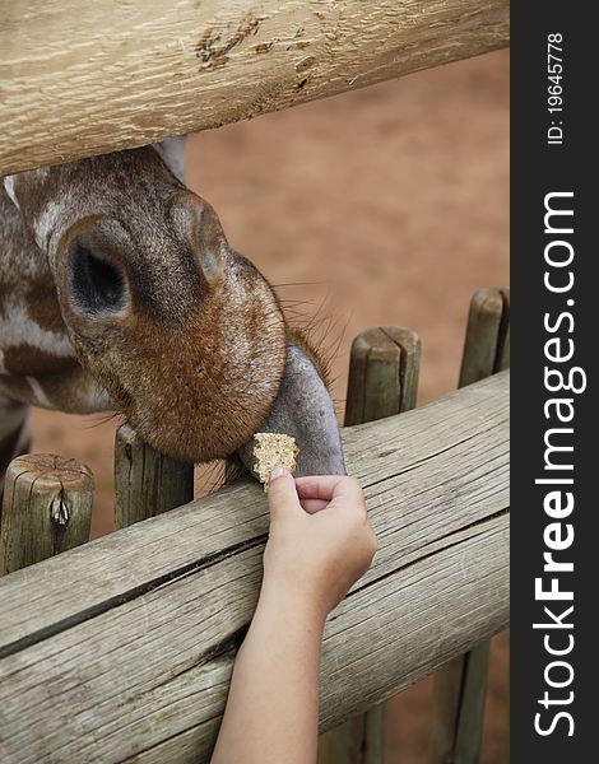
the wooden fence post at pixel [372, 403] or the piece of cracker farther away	the wooden fence post
